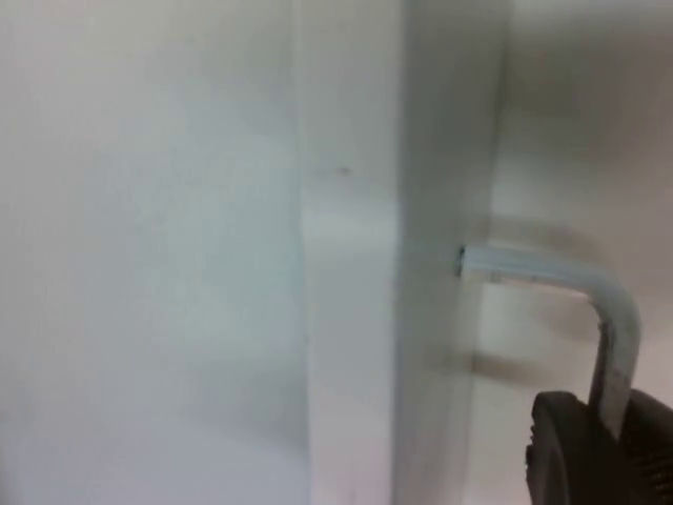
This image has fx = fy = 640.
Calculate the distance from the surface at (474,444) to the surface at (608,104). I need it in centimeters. 8.3
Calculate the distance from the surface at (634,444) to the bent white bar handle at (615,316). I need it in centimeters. 2.2
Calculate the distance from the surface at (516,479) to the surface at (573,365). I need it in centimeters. 3.5
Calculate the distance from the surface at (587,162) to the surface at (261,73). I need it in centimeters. 7.1
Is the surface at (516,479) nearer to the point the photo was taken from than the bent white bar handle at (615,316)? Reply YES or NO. NO
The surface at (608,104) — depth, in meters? 0.114
